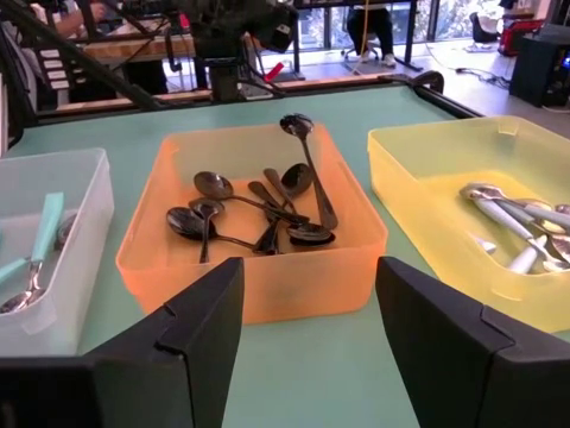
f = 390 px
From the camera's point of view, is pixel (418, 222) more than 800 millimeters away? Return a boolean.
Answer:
false
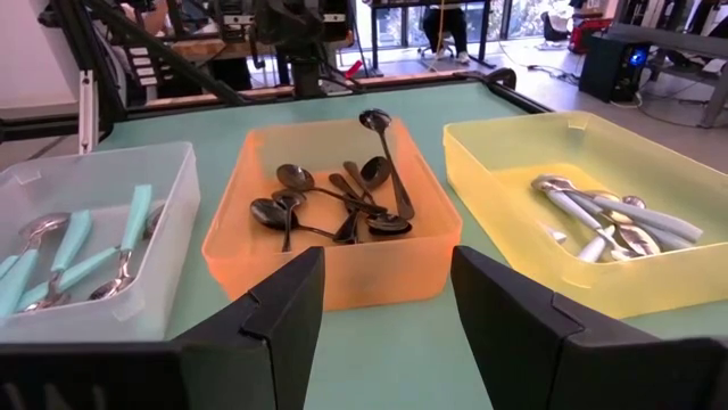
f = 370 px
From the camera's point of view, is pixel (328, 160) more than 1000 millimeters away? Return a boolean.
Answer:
false
